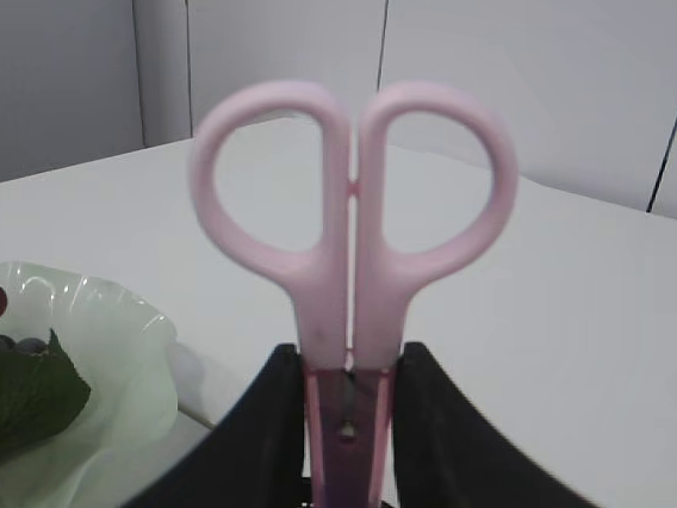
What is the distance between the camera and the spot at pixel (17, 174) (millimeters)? 1015 mm
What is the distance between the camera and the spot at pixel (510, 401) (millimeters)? 372 mm
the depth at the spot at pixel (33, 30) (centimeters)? 95.9 cm
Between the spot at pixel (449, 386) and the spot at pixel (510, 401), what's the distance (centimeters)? 29.7 cm
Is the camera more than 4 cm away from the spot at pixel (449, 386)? Yes
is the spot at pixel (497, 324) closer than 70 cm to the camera Yes
